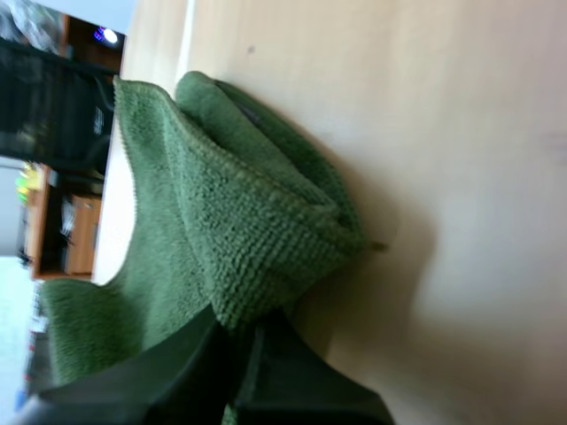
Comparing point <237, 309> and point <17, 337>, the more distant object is point <17, 337>.
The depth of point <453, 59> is 9.1 cm.
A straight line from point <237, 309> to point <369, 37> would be 9.7 cm long.
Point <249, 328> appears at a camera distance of 9.4 cm.
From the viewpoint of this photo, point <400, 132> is 10.2 cm away.
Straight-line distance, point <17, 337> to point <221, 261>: 287.5 cm.
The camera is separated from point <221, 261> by 9.8 cm.
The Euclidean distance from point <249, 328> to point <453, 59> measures 9.1 cm.
